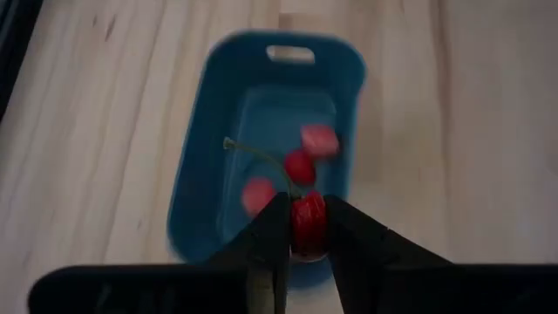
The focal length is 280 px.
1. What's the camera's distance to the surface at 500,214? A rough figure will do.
About 199 mm from the camera.
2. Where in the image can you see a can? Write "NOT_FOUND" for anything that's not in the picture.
NOT_FOUND
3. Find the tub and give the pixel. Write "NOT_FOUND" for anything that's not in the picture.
270,148
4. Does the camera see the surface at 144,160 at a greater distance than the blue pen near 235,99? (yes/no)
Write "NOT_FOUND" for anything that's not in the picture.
NOT_FOUND
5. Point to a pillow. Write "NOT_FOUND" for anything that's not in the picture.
NOT_FOUND
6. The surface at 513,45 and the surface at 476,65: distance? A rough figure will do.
Close to 36 mm.
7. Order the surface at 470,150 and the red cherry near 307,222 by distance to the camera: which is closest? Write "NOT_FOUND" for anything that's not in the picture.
The red cherry near 307,222 is in front.
